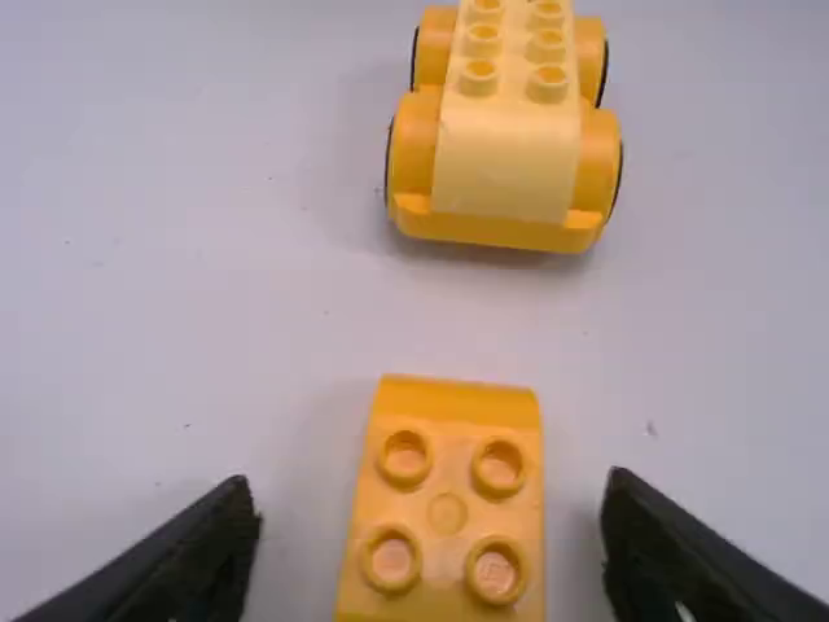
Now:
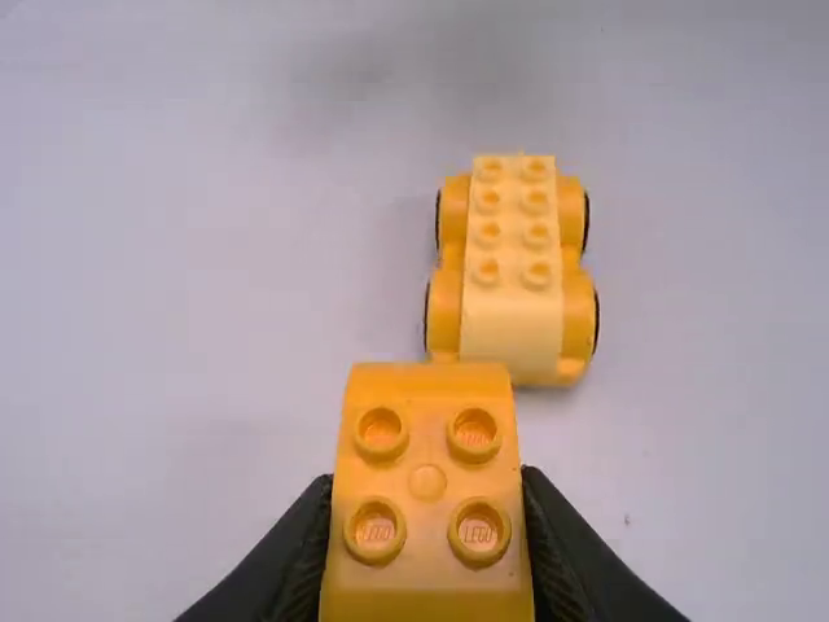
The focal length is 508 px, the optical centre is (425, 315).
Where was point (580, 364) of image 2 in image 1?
[596, 219]
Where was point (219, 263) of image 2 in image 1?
[124, 106]
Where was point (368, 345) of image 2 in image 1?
[309, 206]
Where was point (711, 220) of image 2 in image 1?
[749, 106]
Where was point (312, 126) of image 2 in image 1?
out of view
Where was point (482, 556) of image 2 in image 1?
moved
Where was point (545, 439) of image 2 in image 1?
[541, 329]
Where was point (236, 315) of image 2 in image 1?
[136, 163]
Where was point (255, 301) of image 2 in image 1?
[165, 149]
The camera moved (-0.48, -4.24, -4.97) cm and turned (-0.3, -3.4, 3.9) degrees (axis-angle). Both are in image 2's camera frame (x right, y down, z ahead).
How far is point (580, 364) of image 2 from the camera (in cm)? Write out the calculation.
In image 1: (596, 219)
Lens distortion: small
Corrected for the turn = (596, 219) rotated by (0.3, 3.4, -3.9) degrees = (623, 201)
Disparity in y = 201 - 364 = -163 px
Pixels from centre = 201 - 315 = -114 px
Depth = (focal length * move down - pixels from centre * move ahead) / disparity = (508 * (-4.24) - (-114) * (-4.97)) / (-163) = (-2153.92 - 566.58) / (-163) = -2720.5 / (-163) = 16.7 cm
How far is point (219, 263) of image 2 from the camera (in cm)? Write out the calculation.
In image 1: (124, 106)
Lens distortion: small
Corrected for the turn = (124, 106) rotated by (0.3, 3.4, -3.9) degrees = (150, 129)
Disparity in y = 129 - 263 = -134 px
Pixels from centre = 129 - 315 = -186 px
Depth = (focal length * move down - pixels from centre * move ahead) / disparity = (508 * (-4.24) - (-186) * (-4.97)) / (-134) = (-2153.92 - 924.42) / (-134) = -3078.34 / (-134) = 23.0 cm
